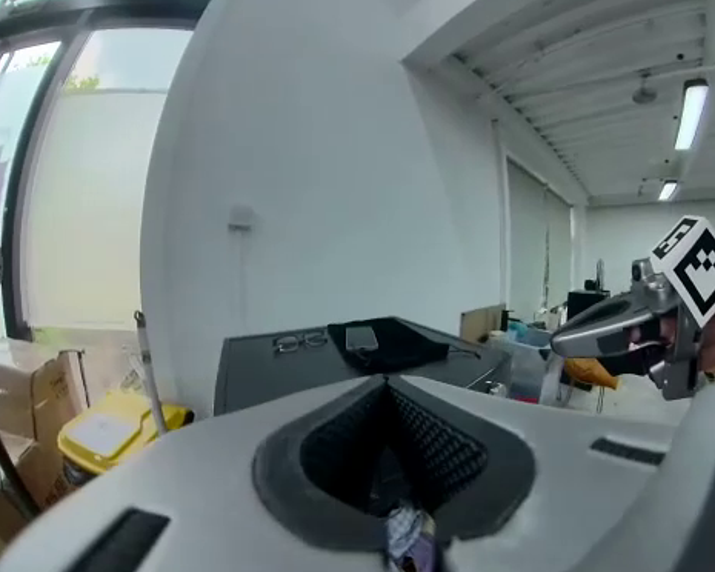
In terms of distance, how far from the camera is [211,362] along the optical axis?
32.92 inches

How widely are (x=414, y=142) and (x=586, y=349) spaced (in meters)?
1.383

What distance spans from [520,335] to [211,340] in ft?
6.822

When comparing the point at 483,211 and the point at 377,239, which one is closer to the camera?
the point at 377,239

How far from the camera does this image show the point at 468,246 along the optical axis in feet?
5.046

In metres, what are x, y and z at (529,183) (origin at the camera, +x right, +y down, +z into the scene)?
(2.223, -1.298, 2.362)

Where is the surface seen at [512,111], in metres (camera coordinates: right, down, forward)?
(1.549, -1.745, 1.655)

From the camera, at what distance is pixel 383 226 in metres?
1.157

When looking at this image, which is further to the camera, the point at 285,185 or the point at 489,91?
the point at 489,91

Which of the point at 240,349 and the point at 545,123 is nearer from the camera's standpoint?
the point at 240,349

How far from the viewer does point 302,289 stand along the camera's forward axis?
0.991 meters

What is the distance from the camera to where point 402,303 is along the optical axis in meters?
1.275

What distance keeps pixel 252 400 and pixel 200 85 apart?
1.132 m

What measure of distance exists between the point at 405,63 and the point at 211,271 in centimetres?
163.6

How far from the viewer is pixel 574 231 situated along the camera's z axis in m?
3.749

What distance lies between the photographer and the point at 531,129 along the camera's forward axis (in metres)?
1.874

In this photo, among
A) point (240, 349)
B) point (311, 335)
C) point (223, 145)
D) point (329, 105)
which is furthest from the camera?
point (329, 105)

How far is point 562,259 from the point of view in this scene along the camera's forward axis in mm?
3289

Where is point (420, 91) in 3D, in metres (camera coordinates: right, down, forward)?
(0.391, -1.261, 1.173)

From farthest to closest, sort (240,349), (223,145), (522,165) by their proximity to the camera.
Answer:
(522,165)
(223,145)
(240,349)

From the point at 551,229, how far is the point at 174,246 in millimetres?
4343

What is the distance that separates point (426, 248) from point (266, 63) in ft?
4.185

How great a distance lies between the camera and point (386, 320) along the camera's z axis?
0.797m
